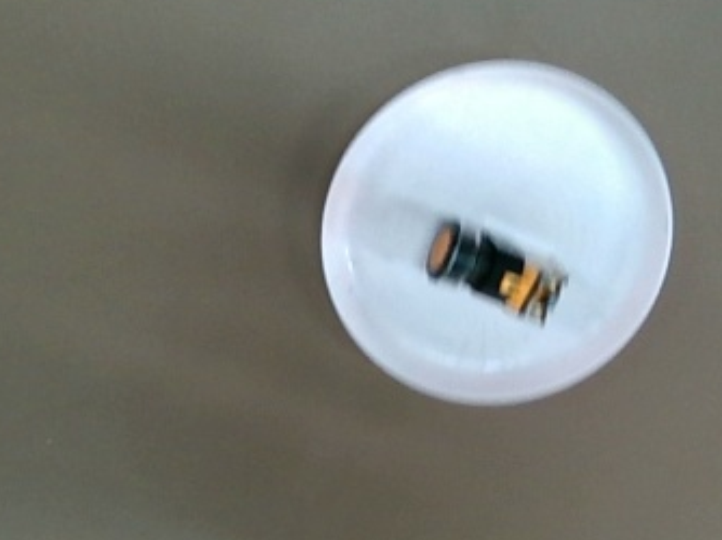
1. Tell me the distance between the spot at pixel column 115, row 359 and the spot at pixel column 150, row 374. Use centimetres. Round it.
2 centimetres
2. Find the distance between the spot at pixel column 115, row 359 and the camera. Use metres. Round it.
0.49 metres
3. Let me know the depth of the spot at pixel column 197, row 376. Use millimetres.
494 millimetres
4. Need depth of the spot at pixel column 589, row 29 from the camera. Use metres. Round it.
0.43 metres
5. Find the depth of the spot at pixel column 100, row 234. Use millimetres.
469 millimetres
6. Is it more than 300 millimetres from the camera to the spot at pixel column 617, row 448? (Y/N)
Y
